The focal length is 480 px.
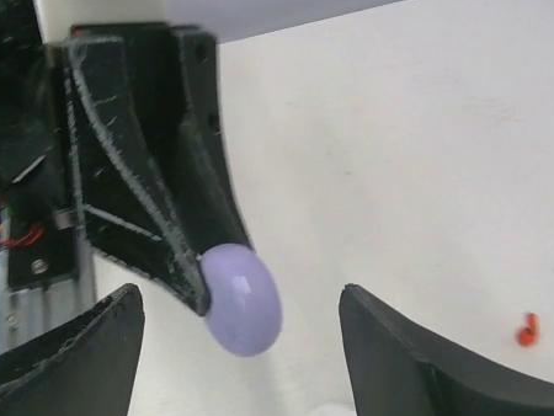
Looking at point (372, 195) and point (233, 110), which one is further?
point (233, 110)

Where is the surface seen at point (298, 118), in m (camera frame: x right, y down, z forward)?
(0.024, -0.104, 0.572)

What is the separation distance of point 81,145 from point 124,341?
0.116 meters

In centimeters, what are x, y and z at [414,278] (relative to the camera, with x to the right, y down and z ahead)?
(12.1, 6.3, 42.7)

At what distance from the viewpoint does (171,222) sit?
19.9 cm

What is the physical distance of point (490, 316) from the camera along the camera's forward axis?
15.78 inches

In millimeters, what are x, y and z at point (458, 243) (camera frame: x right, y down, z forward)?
(166, 33, 449)

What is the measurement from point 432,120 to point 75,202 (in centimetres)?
43.9

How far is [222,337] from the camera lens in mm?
195

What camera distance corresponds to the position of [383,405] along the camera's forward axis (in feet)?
0.342

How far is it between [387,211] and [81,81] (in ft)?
1.142

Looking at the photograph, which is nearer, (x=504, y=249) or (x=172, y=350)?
(x=172, y=350)

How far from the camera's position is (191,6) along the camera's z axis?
717 millimetres

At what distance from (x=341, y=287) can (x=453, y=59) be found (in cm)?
36.5

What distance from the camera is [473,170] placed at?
1.660 ft

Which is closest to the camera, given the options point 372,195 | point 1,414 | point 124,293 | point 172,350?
point 1,414

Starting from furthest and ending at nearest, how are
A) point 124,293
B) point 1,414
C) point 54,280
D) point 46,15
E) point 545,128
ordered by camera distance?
point 545,128
point 54,280
point 46,15
point 124,293
point 1,414

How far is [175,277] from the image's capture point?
0.667 feet

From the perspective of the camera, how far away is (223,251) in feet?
0.654

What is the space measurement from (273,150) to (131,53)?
33.5 cm

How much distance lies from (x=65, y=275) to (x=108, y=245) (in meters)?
0.249

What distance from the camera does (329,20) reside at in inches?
27.62

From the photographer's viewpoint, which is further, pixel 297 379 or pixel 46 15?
pixel 297 379
